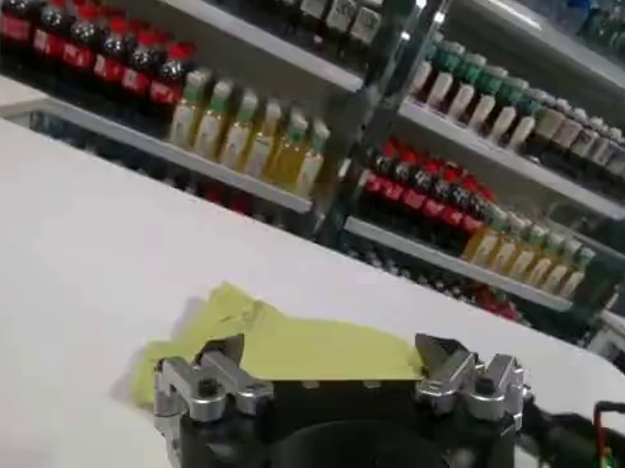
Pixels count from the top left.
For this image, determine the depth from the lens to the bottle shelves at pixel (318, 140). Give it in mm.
Approx. 1184 millimeters
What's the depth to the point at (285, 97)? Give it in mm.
Approx. 1330 millimeters
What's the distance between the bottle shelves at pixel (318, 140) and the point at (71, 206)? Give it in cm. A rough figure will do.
Approx. 80 centimeters
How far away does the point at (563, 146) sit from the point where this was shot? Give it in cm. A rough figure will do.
Approx. 130 centimeters
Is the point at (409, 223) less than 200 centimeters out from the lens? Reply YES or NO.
YES
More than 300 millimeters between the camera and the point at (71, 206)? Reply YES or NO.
YES
